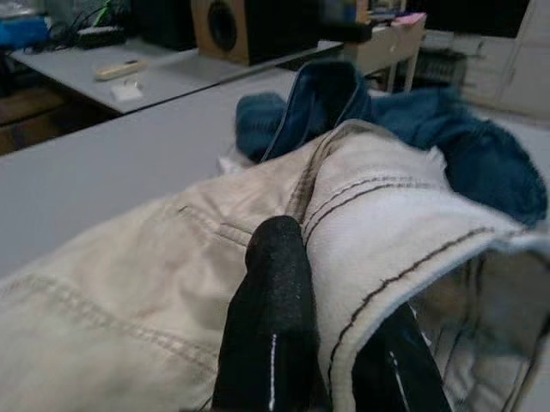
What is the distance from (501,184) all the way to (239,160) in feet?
0.96

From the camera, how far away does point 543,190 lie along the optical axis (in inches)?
14.27

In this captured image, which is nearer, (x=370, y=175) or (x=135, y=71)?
(x=370, y=175)

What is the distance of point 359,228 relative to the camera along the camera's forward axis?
69mm

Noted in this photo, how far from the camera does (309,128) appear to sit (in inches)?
13.95

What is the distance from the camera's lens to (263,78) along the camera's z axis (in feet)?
2.63

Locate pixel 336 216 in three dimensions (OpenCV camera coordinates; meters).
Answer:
(0.014, 0.002, 0.077)

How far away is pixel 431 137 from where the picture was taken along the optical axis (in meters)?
0.39

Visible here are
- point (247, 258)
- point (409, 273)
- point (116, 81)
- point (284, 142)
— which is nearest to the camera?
point (409, 273)

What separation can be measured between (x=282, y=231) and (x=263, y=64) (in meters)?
0.88

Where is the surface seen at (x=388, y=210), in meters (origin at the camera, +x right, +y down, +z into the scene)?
(0.023, 0.000, 0.070)

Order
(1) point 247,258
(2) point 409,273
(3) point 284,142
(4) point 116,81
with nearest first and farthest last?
(2) point 409,273 < (1) point 247,258 < (3) point 284,142 < (4) point 116,81

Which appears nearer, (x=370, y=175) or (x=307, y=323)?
(x=307, y=323)

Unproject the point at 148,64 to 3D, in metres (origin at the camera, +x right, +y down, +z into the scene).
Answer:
(-0.337, -0.386, 0.931)

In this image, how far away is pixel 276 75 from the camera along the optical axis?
2.657 ft

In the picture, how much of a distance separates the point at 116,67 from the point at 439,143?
0.81m

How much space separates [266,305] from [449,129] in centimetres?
39.5

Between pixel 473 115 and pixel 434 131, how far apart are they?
0.446 feet

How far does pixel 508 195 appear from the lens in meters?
0.36

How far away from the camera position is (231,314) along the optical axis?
6.4 cm

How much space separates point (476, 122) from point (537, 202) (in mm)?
144

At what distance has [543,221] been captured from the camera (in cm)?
36.3

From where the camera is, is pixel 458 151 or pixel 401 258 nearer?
pixel 401 258
